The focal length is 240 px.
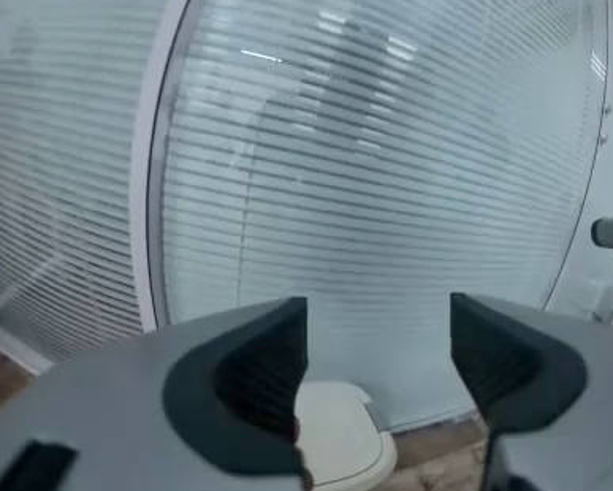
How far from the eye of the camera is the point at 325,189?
0.377m

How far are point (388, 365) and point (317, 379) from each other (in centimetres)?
17.6

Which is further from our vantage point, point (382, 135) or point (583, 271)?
point (583, 271)

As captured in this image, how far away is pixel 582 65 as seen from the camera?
234 millimetres

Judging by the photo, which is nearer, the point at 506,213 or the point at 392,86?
the point at 392,86

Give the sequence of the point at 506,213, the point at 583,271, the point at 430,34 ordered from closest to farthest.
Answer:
the point at 430,34
the point at 506,213
the point at 583,271

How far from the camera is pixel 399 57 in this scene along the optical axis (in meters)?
0.285

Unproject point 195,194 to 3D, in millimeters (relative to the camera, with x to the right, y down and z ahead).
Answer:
(-177, -74, 377)

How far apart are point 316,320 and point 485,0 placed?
739 mm

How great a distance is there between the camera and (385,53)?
284mm

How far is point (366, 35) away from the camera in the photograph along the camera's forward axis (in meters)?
0.273

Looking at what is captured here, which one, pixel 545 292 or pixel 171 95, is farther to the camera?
pixel 545 292

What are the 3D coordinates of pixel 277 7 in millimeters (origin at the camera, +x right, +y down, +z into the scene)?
(-71, -344, 258)

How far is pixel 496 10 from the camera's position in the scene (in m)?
0.221

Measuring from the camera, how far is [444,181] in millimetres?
373

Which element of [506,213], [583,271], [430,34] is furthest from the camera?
[583,271]

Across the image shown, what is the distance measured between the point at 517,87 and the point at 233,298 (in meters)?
0.704

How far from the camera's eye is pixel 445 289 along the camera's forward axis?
47.7 cm

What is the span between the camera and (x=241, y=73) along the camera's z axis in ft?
0.991

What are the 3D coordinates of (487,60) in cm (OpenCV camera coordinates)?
(32.5, -34.2, 27.2)

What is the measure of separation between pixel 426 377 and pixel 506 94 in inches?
30.33

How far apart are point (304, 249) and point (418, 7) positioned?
18.60 inches

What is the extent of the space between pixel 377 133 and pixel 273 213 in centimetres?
21.2
